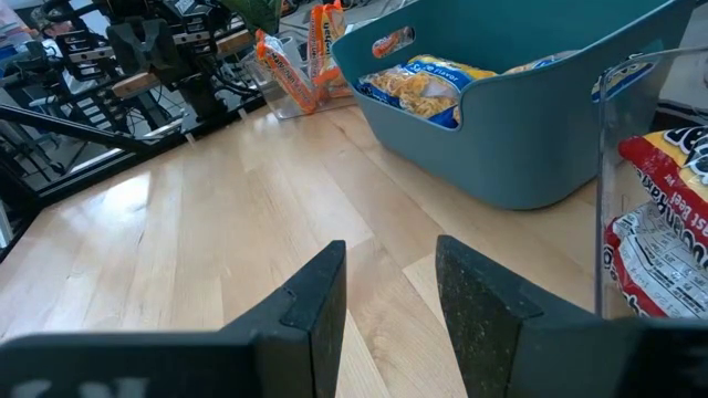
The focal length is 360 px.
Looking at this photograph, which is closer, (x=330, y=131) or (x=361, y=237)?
(x=361, y=237)

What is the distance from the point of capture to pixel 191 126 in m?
0.63

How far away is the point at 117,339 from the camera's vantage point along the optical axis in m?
0.04

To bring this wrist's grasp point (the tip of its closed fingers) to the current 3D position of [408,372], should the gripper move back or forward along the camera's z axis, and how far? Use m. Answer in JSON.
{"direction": "forward", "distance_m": 0.095}

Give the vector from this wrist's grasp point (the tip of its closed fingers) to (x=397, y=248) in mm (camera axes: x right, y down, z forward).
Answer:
(23, 19, 173)

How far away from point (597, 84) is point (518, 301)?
0.22 metres

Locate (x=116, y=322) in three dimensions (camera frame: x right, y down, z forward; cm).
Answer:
(-21.3, 10.9, 31.8)

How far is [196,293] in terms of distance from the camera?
314 millimetres

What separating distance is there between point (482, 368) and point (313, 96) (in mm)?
539

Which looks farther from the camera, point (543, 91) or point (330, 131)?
point (330, 131)

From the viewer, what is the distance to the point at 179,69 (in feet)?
1.83

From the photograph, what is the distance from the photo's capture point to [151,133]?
0.65 m

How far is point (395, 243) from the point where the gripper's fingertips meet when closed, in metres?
0.18

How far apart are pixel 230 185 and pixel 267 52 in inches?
8.72

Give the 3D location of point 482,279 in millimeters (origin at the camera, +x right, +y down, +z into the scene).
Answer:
(27, 17, 76)

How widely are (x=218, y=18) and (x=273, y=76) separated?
11.3cm

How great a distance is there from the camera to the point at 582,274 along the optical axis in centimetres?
21.8

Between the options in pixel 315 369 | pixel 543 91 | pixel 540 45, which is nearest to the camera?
pixel 315 369

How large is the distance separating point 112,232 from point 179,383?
0.51 m

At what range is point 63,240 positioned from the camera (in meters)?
0.48

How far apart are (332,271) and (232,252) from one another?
286 millimetres

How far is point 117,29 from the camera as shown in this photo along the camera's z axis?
45.6cm

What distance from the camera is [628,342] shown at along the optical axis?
0.04 metres

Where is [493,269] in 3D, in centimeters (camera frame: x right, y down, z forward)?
(3.2, 1.6, 8.2)

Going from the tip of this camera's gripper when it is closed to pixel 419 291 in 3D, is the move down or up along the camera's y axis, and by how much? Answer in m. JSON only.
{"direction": "down", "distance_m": 0.044}

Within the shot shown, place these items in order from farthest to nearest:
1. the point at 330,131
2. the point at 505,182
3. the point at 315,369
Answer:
the point at 330,131
the point at 505,182
the point at 315,369

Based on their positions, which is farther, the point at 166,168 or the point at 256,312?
the point at 166,168
